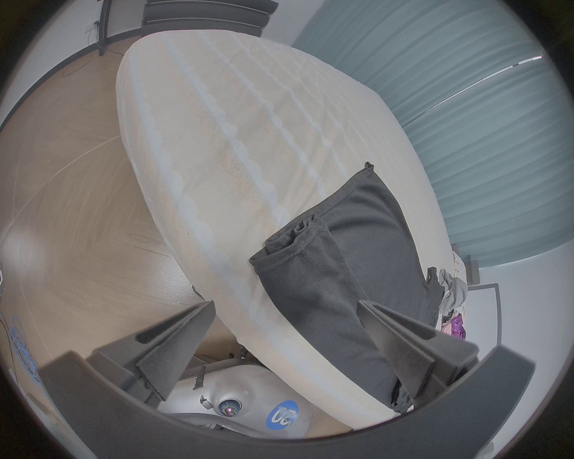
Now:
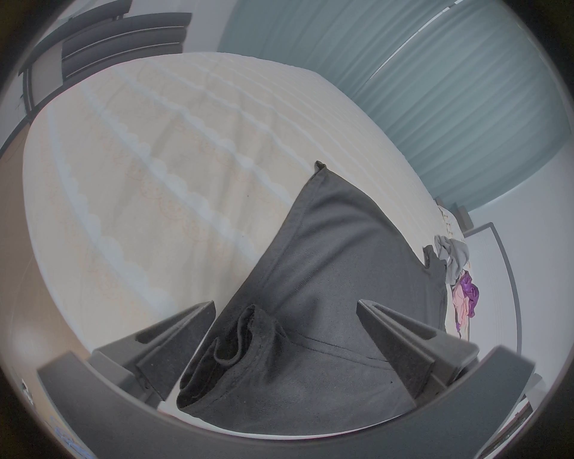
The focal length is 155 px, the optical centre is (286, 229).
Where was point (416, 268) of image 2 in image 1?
[418, 277]
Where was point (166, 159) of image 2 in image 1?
[282, 117]
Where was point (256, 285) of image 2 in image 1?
[322, 209]
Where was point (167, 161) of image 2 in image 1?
[282, 119]
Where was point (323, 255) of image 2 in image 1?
[361, 217]
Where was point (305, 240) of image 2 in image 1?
[352, 202]
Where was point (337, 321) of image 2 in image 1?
[360, 264]
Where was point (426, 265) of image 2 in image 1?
[427, 281]
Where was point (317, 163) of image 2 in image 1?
[367, 163]
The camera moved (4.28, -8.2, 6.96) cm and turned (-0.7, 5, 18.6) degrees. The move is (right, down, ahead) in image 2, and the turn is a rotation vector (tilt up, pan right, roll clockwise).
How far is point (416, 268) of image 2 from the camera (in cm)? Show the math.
In image 1: (418, 277)
Lens distortion: too large to triangulate
Depth by eye: about 27.7 cm
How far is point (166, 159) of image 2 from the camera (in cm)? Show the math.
In image 1: (282, 117)
Lens distortion: too large to triangulate
Depth by eye: about 12.1 cm
